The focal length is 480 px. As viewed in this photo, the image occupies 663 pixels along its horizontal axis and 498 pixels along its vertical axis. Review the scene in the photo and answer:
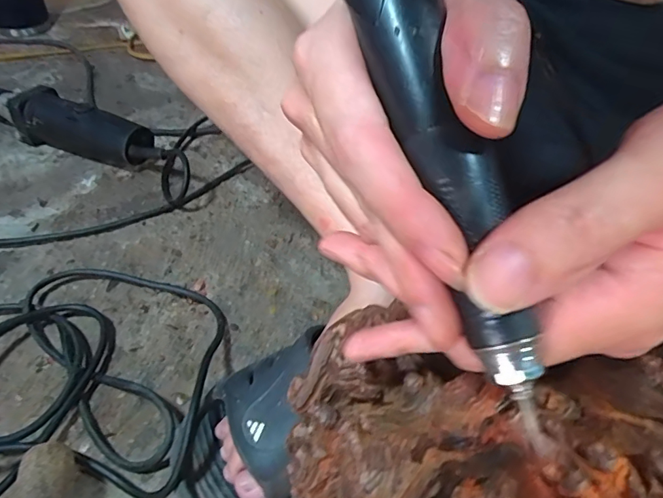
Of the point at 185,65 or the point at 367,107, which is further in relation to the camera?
the point at 185,65

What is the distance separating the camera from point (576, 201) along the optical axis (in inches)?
4.62

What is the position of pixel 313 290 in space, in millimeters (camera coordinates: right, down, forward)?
(-19, 41, 464)

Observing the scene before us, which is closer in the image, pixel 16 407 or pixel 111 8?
pixel 16 407

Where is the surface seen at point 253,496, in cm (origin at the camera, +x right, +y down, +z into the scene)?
(-4.9, 15.5, 29.6)

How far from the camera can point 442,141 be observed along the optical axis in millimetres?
129

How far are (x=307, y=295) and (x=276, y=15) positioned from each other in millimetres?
245

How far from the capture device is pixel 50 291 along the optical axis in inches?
16.88

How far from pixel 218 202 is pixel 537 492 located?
1.555 ft

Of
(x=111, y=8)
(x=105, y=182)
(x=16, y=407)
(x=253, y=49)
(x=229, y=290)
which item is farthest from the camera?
(x=111, y=8)

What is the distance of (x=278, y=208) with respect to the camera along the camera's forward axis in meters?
0.560

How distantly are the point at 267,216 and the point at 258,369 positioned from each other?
23.8 cm

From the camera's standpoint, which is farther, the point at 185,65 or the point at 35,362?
the point at 35,362

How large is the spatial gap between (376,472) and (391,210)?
0.101 meters

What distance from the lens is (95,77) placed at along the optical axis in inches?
30.57

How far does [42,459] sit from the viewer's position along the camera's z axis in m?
0.282

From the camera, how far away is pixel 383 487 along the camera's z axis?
0.167m

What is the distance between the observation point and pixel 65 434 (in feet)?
1.114

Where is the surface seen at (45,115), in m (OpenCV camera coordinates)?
(-0.384, -0.179, 0.610)

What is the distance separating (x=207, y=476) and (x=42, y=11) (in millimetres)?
1026

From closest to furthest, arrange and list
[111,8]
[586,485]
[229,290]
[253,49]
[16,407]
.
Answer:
1. [586,485]
2. [253,49]
3. [16,407]
4. [229,290]
5. [111,8]

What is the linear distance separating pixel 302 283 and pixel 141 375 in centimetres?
17.0

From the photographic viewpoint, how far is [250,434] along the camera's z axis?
30.2 cm
